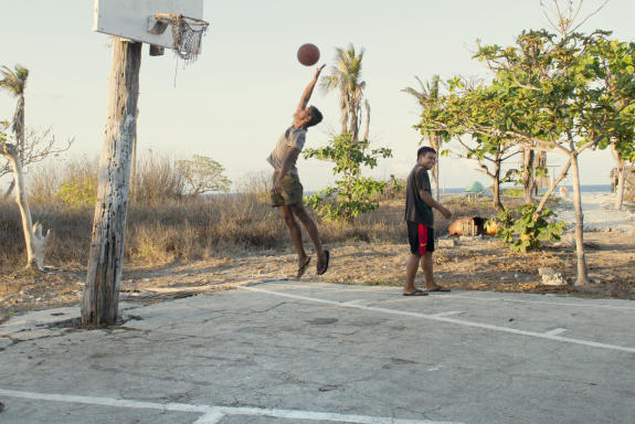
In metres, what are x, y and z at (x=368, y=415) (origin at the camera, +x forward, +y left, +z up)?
(4.26, -0.30, -1.21)

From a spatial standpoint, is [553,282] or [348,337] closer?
[348,337]

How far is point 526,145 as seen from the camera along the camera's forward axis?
36.1 feet

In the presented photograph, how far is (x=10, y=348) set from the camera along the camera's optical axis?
6.15 metres

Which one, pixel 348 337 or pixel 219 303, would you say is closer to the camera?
pixel 348 337

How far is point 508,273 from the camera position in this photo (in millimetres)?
11577

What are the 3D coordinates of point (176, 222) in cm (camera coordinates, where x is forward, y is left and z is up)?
(1875, 383, -28)

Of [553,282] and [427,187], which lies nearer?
[427,187]

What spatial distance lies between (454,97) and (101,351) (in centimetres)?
738

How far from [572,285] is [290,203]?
433 centimetres

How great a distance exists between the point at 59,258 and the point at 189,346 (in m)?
9.16

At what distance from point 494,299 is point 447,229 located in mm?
12070

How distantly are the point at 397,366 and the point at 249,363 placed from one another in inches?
44.9

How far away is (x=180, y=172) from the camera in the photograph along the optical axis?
85.0 feet

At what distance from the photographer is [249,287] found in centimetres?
967

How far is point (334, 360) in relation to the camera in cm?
558

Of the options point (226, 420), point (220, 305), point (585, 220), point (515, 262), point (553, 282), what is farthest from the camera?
point (585, 220)

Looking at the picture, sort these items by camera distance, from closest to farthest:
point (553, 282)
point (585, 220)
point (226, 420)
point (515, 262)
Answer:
point (226, 420), point (553, 282), point (515, 262), point (585, 220)

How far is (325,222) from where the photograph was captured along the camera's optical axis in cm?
1914

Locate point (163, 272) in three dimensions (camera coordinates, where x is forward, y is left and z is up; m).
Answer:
(13.32, 2.94, -1.14)

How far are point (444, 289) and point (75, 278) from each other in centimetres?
651

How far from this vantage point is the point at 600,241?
1789cm

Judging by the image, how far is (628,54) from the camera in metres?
9.06
